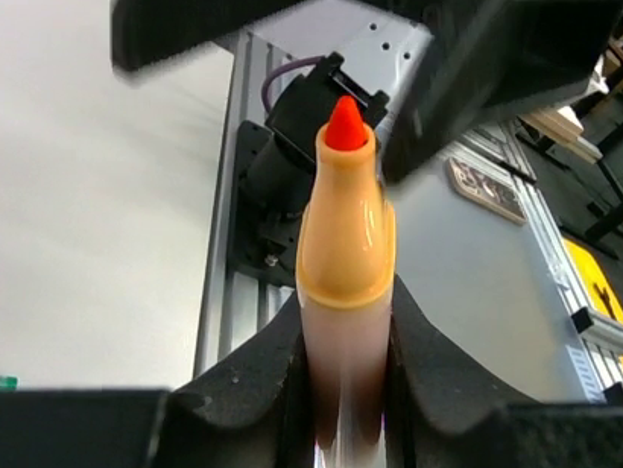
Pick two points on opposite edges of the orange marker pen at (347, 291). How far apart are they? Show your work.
Actual size ≈ 1.4 cm
Edges: (298, 288), (390, 294)
Size in the image = √((390 - 298)² + (294 - 288)²) = 92 px
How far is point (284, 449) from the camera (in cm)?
7.0
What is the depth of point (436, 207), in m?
0.77
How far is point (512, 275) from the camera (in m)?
0.78
